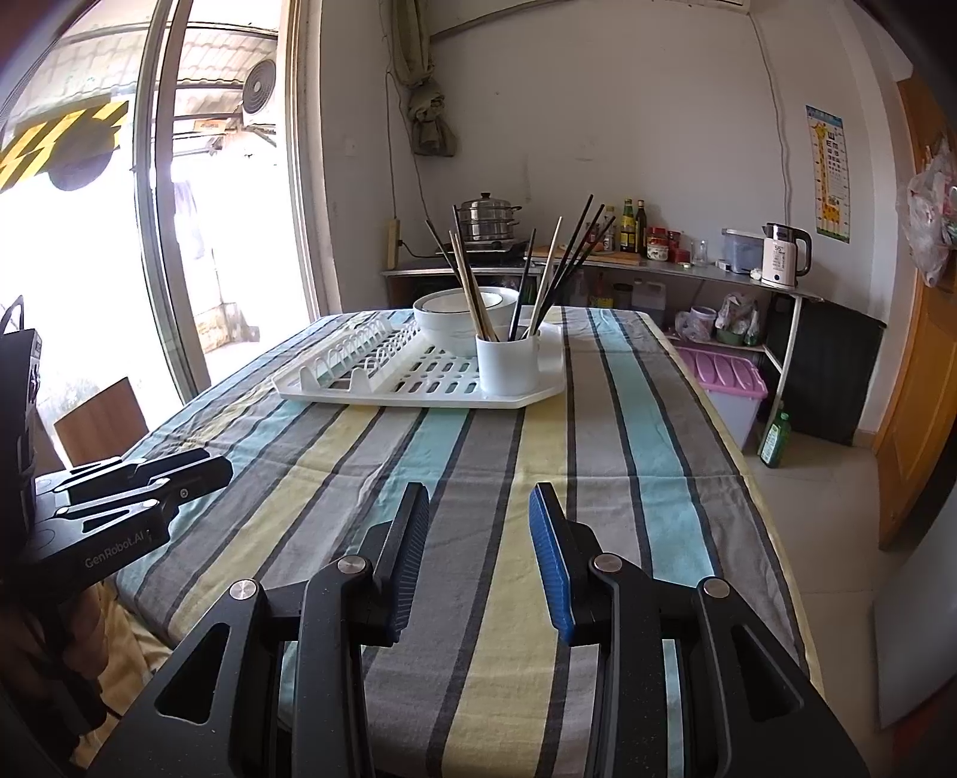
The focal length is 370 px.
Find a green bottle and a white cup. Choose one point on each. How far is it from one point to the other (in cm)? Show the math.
Green bottle: pixel (772, 447), depth ≈ 114.8 cm
White cup: pixel (506, 363), depth ≈ 37.9 cm
Gap across the image ≈ 121.6 cm
Depth gap = 114.8 - 37.9 = 76.9 cm
Total distance = sqrt(gap across the image^2 + depth gap^2) = sqrt(121.6^2 + 76.9^2) = 143.9 cm
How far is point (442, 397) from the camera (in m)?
0.405
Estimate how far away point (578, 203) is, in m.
1.523
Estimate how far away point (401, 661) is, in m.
0.161
